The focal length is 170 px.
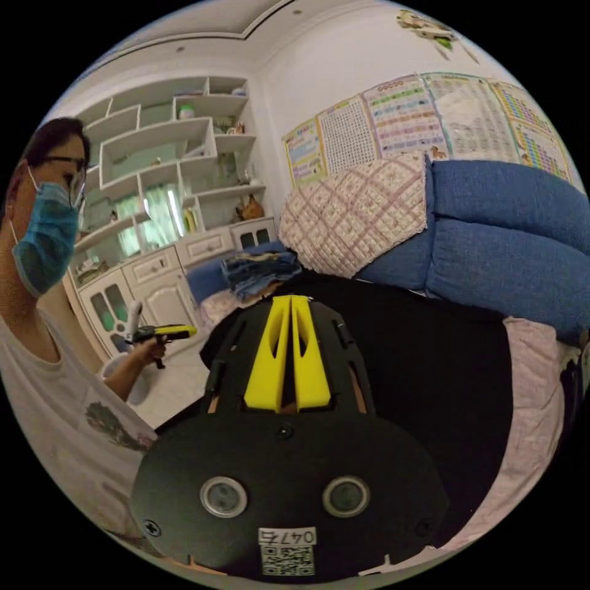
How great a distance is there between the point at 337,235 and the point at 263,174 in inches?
76.24

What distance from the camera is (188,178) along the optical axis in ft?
6.47

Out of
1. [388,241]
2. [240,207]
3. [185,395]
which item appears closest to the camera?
[388,241]

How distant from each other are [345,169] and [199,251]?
5.807ft

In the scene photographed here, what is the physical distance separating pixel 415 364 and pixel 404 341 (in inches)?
4.79

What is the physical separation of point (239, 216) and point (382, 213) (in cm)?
250.0

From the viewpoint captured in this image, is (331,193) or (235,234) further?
(235,234)

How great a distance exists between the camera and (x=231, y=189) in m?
1.87

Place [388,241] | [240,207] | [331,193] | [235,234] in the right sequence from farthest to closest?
[240,207], [235,234], [331,193], [388,241]

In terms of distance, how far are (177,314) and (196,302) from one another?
2.222ft

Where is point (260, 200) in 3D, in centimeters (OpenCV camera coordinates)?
(-59.1, -158.6, 241.6)

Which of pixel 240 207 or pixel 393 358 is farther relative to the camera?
pixel 240 207

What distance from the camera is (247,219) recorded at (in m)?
2.38

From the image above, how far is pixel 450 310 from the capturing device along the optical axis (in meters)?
0.67

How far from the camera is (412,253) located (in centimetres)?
83.4

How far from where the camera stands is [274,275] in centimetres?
139.5

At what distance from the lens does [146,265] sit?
59.59 inches

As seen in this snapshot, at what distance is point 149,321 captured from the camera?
168.1 centimetres

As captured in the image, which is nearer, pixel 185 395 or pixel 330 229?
pixel 330 229

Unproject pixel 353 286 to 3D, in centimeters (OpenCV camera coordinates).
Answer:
(36.6, -9.7, 109.9)

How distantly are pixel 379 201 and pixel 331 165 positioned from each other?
3.779 feet

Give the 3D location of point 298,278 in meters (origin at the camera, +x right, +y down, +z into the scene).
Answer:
(0.008, -0.186, 1.371)

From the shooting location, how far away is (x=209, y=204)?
7.652 feet
